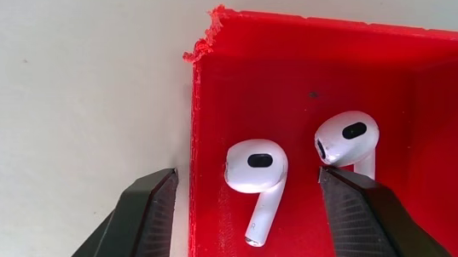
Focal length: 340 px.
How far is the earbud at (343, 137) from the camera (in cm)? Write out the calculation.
Physical size ~ 1.8 cm
Edges: (317, 129), (374, 147)
Apparent size = sqrt((374 - 317)**2 + (147 - 129)**2) = 60 px
Depth = focal length * physical size / apparent size = 340 * 1.8 / 60 = 10.2 cm
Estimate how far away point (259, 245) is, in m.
0.114
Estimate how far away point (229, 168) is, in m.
0.103
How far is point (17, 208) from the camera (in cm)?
11.0
